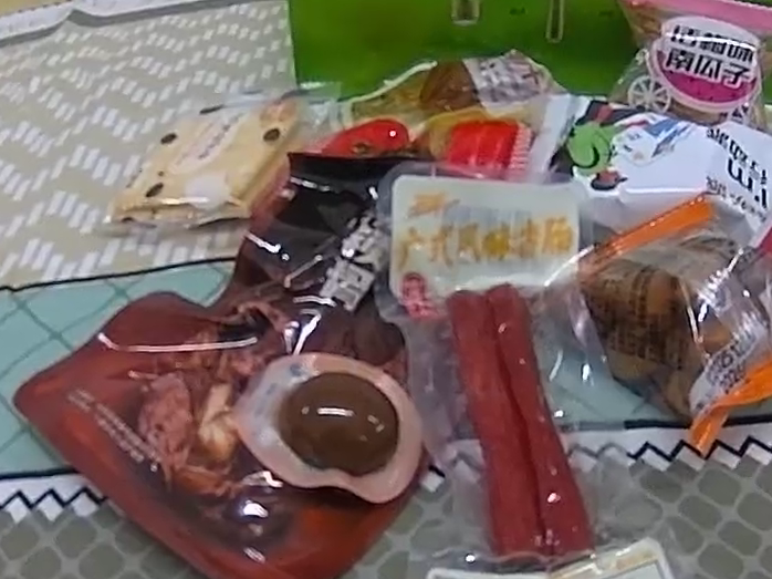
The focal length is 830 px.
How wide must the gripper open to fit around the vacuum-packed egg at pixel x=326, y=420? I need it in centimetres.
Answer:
Around 4.5 centimetres
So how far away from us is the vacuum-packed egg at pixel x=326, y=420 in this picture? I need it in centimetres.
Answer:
Around 19.3 centimetres
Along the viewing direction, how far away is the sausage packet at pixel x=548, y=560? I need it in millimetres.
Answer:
Around 178 millimetres
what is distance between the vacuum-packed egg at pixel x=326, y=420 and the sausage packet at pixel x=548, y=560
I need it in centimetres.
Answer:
Around 6.1 centimetres
